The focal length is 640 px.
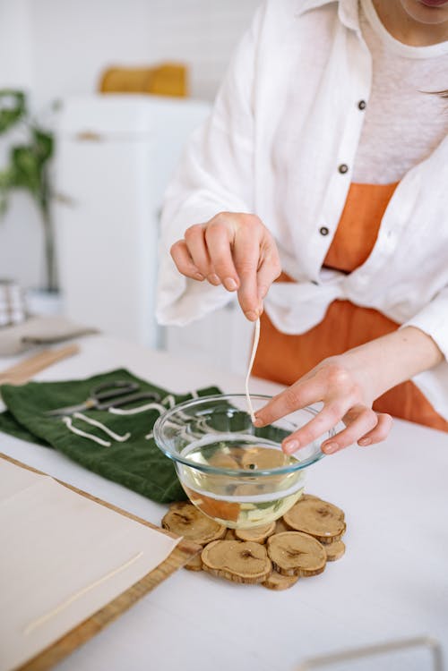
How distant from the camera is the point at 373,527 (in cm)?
69

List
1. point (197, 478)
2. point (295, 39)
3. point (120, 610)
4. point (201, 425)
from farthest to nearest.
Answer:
point (295, 39) → point (201, 425) → point (197, 478) → point (120, 610)

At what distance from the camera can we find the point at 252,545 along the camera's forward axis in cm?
63

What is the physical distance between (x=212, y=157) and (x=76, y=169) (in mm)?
1855

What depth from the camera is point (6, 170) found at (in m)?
3.37

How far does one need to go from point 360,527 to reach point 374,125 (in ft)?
1.94

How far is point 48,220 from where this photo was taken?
3.54 metres

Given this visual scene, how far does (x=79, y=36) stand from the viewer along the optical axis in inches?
130

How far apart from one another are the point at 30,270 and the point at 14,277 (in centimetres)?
12

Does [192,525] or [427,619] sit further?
[192,525]

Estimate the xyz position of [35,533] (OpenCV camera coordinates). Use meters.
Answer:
(-0.18, 0.19, 0.61)

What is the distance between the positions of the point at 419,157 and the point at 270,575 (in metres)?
0.64

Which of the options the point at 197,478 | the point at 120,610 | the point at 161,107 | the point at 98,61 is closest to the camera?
the point at 120,610

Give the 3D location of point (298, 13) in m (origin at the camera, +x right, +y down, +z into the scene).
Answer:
(0.11, -0.49, 0.96)

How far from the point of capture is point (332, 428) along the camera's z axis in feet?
2.24

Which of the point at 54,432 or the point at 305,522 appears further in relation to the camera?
the point at 54,432

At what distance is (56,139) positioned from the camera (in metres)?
3.36

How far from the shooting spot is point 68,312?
2.99m

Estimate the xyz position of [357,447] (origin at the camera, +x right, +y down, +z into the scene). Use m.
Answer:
(0.18, 0.15, 0.87)

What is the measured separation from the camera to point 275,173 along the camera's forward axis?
1.04 meters

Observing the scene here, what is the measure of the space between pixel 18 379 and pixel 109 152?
1.73m

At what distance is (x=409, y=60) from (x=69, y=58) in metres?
2.92
